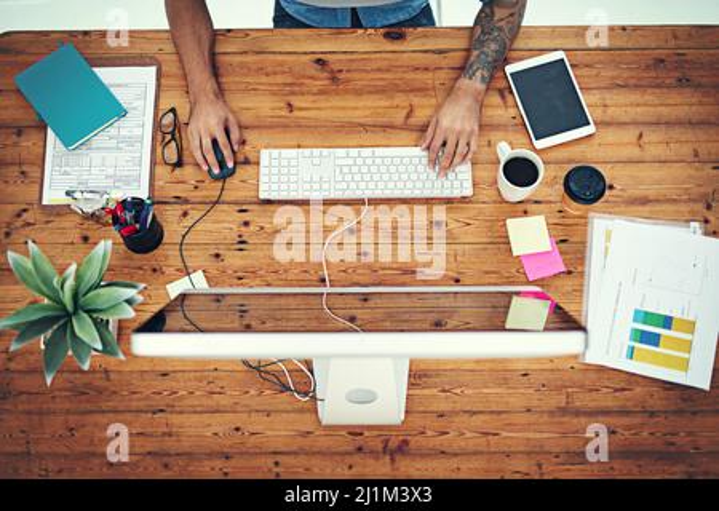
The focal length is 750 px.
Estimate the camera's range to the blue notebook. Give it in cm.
151 cm.
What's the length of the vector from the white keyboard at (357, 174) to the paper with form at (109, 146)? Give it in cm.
50 cm.
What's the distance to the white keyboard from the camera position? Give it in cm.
147 cm.
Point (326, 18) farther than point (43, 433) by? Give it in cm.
40 cm.
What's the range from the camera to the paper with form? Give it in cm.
150 cm.
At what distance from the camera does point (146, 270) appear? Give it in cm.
144 cm.
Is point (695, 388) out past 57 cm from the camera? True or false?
True.
